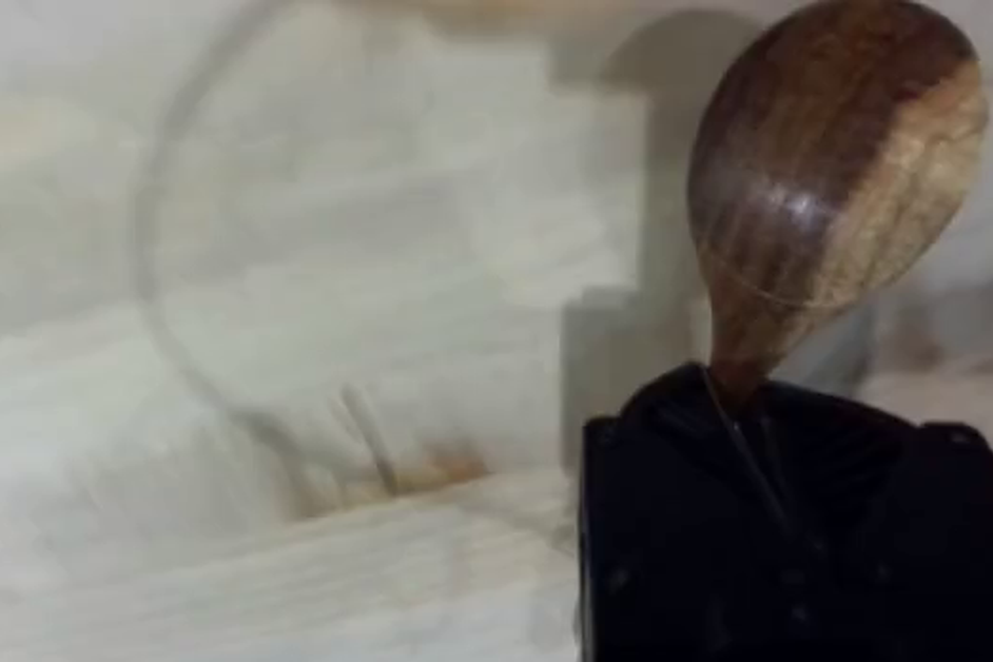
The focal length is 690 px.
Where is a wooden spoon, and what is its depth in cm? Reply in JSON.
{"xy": [826, 175], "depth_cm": 15.9}
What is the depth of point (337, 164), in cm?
21.9
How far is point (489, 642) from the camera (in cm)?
27.6
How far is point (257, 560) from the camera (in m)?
0.261
